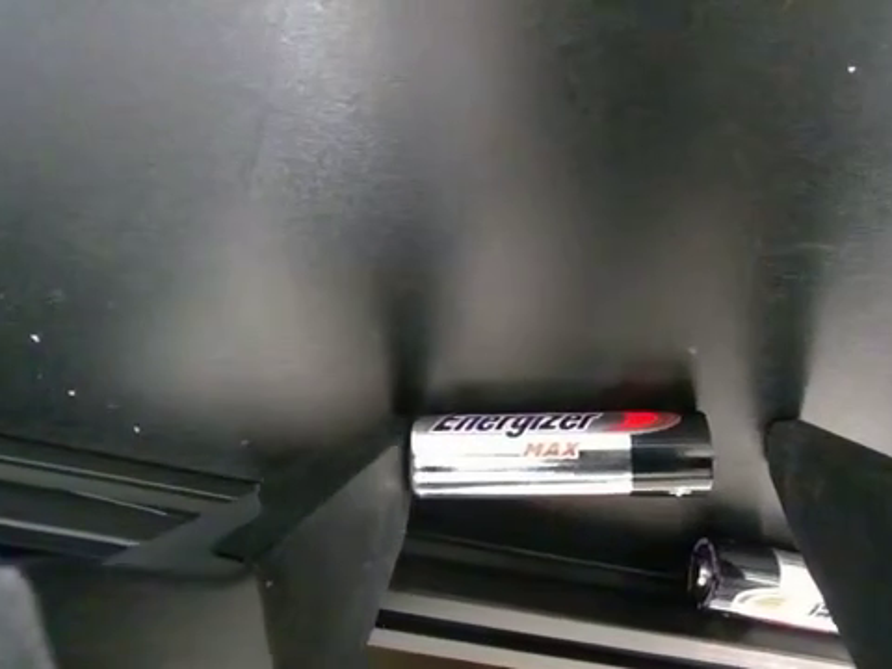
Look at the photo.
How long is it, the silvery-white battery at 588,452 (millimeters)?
50
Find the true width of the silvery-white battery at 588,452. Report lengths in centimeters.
1.3
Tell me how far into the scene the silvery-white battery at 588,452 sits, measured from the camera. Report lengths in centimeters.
10.0
